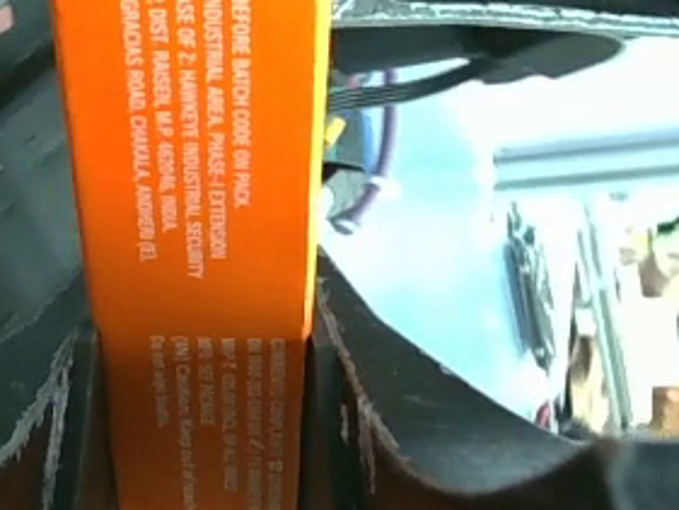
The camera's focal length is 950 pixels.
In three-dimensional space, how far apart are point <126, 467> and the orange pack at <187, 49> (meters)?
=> 0.05 m
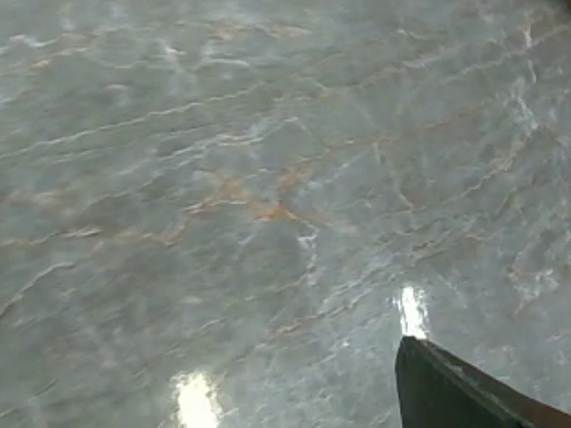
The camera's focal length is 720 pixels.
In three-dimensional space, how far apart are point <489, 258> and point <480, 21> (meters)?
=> 0.12 m
